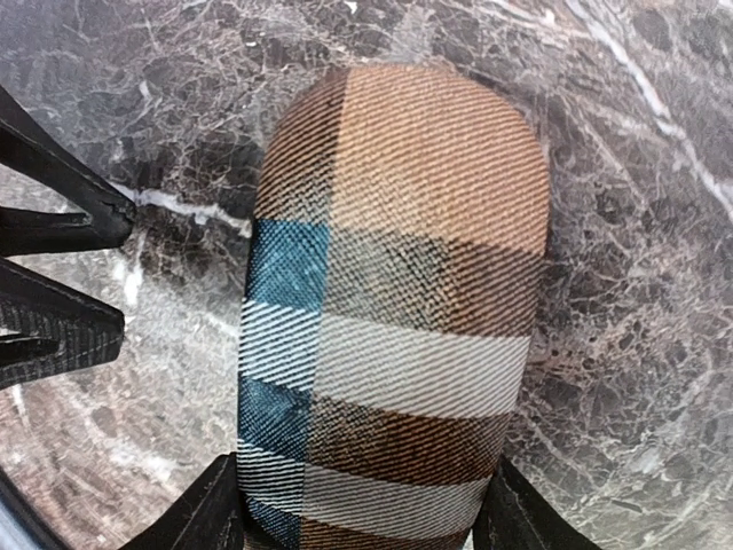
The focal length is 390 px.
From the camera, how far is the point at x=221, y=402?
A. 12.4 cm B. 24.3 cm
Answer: A. 12.4 cm
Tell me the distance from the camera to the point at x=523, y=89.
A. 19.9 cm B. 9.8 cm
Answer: B. 9.8 cm
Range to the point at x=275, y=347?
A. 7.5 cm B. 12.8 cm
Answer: A. 7.5 cm
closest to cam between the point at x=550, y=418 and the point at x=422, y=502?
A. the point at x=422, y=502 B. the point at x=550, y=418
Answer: A. the point at x=422, y=502
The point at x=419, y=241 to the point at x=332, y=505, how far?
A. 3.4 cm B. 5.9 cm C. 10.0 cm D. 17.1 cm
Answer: B. 5.9 cm
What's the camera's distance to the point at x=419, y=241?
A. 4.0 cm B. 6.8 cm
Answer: B. 6.8 cm
